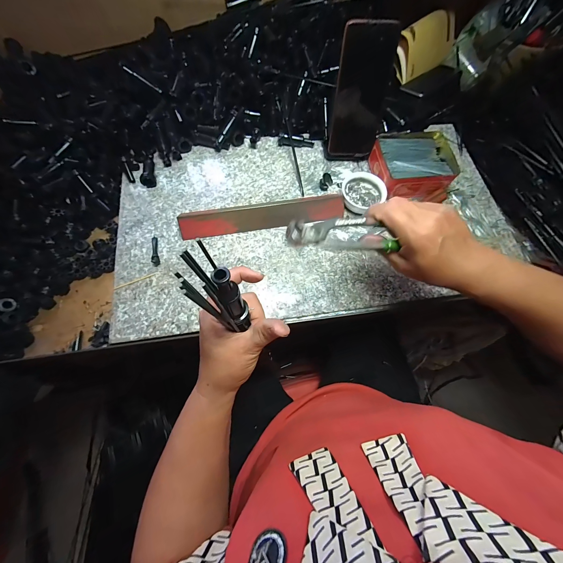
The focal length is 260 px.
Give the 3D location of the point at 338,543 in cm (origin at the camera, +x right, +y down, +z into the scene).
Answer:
(3.7, 16.9, 16.5)

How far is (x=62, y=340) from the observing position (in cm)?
36.1

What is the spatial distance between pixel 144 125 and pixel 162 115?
34mm

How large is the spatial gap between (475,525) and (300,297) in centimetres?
26.7

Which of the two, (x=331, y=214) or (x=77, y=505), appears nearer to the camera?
(x=331, y=214)

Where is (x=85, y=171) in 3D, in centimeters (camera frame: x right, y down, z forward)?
(-31.9, -18.0, 41.7)

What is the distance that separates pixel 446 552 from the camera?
0.143 metres

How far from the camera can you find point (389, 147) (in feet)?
1.456

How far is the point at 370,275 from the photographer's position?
394 millimetres

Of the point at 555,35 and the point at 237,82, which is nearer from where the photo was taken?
the point at 237,82

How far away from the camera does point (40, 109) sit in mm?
481

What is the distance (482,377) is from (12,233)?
1504mm

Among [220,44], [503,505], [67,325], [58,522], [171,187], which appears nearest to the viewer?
[503,505]

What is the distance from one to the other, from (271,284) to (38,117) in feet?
1.784

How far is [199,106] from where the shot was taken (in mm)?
445

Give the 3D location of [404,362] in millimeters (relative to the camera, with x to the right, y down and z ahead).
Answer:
(252, 166, 524)

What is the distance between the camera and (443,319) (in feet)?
2.650

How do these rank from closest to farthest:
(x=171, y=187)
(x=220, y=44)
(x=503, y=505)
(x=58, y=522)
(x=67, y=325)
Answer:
(x=503, y=505), (x=67, y=325), (x=171, y=187), (x=220, y=44), (x=58, y=522)

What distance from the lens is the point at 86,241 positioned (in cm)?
41.3

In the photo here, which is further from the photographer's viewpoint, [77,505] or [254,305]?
[77,505]

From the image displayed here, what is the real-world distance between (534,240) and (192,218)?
58.2 cm

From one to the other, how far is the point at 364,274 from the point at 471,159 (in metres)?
0.354

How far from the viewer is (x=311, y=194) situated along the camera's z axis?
0.445 meters
